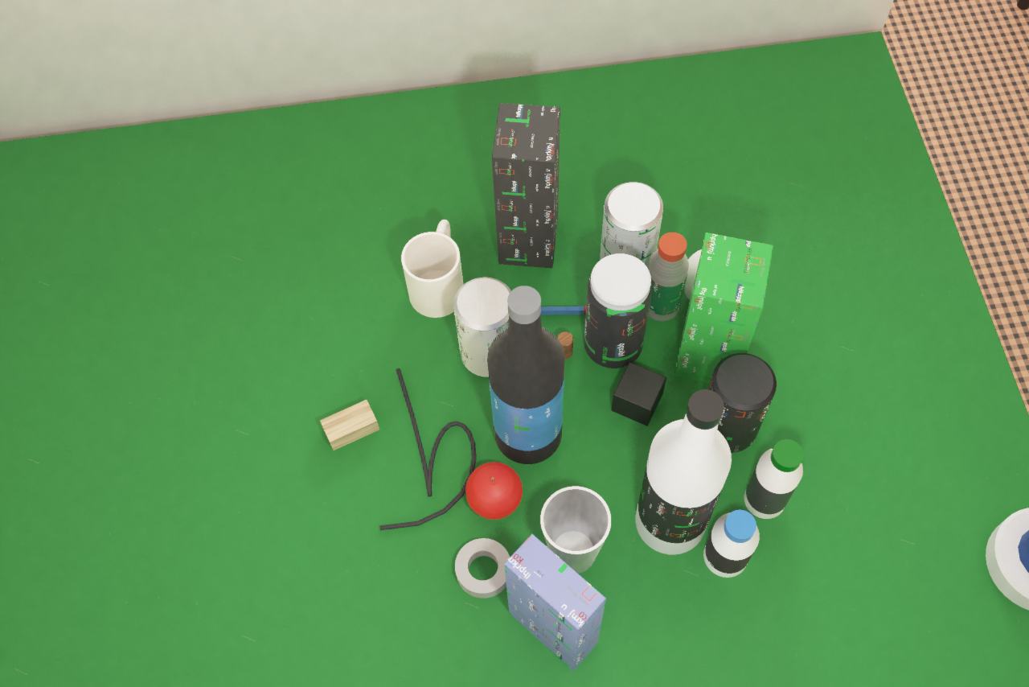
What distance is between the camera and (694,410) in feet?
3.132

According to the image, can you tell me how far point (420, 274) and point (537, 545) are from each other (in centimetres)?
45.1

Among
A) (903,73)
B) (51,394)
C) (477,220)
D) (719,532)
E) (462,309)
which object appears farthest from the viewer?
(903,73)

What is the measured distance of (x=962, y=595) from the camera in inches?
46.42

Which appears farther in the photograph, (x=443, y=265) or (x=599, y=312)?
(x=443, y=265)

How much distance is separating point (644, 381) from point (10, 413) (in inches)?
28.52

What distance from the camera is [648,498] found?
111.4 centimetres

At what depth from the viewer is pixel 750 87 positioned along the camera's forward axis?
58.86 inches

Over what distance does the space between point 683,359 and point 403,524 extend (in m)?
0.358

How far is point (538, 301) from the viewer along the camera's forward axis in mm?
1007

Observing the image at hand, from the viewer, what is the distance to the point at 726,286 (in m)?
1.136

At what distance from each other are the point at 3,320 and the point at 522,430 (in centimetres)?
65.8

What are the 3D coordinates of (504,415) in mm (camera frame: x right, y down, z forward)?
(-10, 74, 1157)

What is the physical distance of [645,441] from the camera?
126.7 centimetres

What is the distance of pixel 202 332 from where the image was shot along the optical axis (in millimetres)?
1343

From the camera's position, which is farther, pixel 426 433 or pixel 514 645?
pixel 426 433

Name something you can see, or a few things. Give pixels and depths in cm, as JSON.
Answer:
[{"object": "bottle", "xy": [526, 382], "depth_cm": 108.3}, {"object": "box", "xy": [526, 183], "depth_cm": 122.3}]

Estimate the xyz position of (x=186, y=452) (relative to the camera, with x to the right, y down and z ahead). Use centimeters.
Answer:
(-36.8, 12.2, 127.3)
